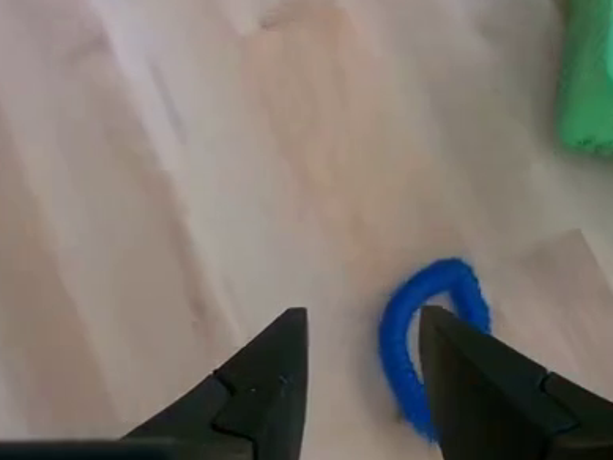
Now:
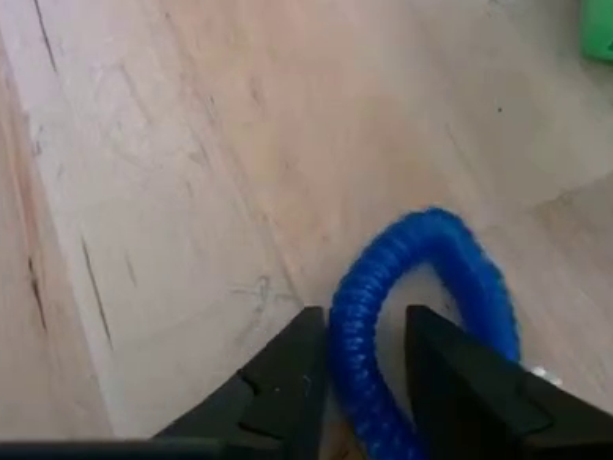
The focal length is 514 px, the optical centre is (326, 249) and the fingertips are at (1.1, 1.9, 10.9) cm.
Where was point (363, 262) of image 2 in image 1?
[400, 296]
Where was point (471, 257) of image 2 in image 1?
[475, 295]
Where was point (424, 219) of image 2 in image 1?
[445, 268]
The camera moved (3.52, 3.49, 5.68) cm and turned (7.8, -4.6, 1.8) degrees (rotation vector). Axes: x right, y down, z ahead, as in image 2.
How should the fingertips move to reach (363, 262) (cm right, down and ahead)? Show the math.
In image 1: (400, 296)
Lens distortion: small
With the camera's turn undone = (400, 296) rotated by (-7.8, 4.6, -1.8) degrees = (448, 366)
Parallax in y = 366 - 262 = 104 px
Pixels from centre = 366 - 249 = 117 px
Depth = (focal length * move down - pixels from centre * move ahead) / parallax = (514 * 3.49 - 117 * 5.68) / 104 = (1793.86 - 664.56) / 104 = 1129.3 / 104 = 10.9 cm
Right of the camera = (x - centre x) * depth / focal length = (363 - 326) * 10.9 / 514 = 0.8 cm
Down from the camera = (y - centre y) * depth / focal length = (262 - 249) * 10.9 / 514 = 0.3 cm
Offset = (right, down, depth) - fingertips = (0.8, 0.3, 10.9) - (1.1, 1.9, 10.9) = (-0.3, -1.6, 0.0) cm
Would closing now pinch that exact spot? maybe
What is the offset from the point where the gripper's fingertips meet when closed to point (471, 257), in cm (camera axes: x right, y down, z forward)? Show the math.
In image 1: (475, 295)
Lens distortion: small
With the camera's turn undone = (475, 295) rotated by (-7.8, 4.6, -1.8) degrees = (527, 364)
Parallax in y = 364 - 257 = 107 px
Pixels from centre = 364 - 249 = 115 px
Depth = (focal length * move down - pixels from centre * move ahead) / parallax = (514 * 3.49 - 115 * 5.68) / 107 = (1793.86 - 653.2) / 107 = 1140.66 / 107 = 10.7 cm
Right of the camera = (x - centre x) * depth / focal length = (471 - 326) * 10.7 / 514 = 3.0 cm
Down from the camera = (y - centre y) * depth / focal length = (257 - 249) * 10.7 / 514 = 0.2 cm
Offset = (right, down, depth) - fingertips = (3.0, 0.2, 10.7) - (1.1, 1.9, 10.9) = (1.9, -1.7, -0.2) cm
Would closing now pinch that exact spot? maybe
